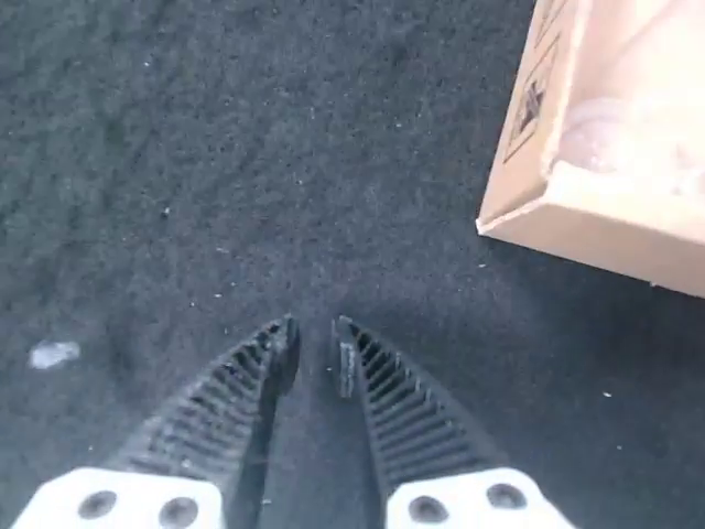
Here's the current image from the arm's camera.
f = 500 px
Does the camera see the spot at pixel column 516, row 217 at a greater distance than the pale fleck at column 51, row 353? nope
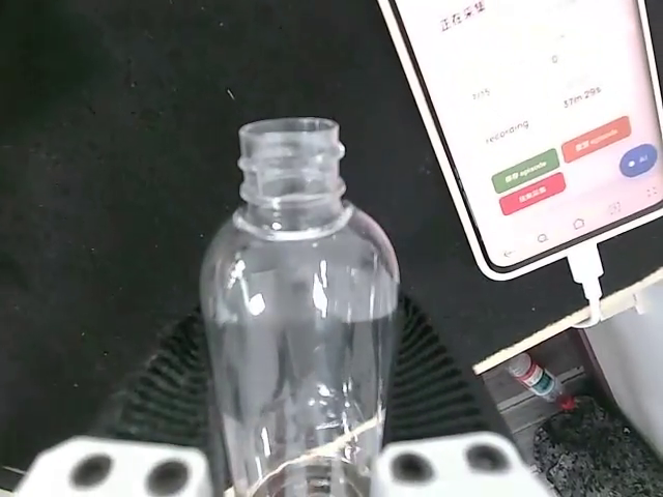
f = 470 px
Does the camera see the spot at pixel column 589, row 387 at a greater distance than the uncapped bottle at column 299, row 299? yep
